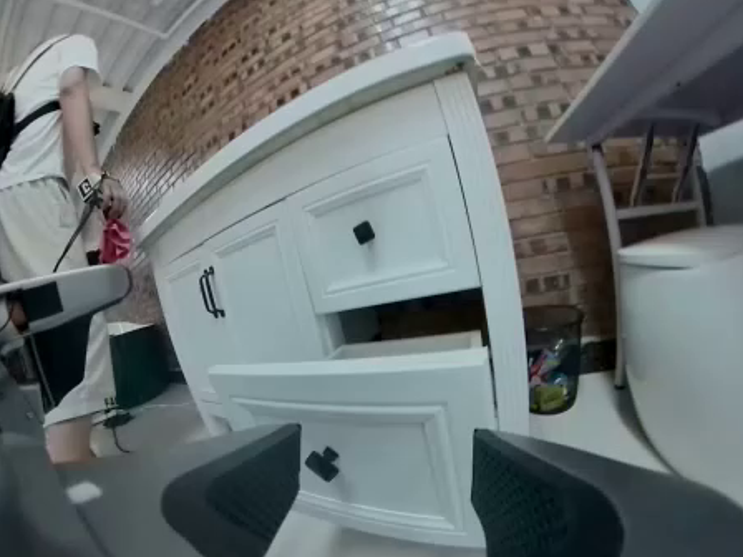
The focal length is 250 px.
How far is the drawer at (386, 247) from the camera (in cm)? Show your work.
True size: about 21.6 cm
Opposite edges: (365, 162), (399, 299)
Size in pixels = sqrt((399 - 365)^2 + (299 - 162)^2) = 141 px
Depth = focal length * true size / size in pixels = 250 * 21.6 / 141 = 38.3 cm
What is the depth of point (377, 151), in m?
0.34
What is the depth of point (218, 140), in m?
1.05
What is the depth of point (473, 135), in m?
0.29
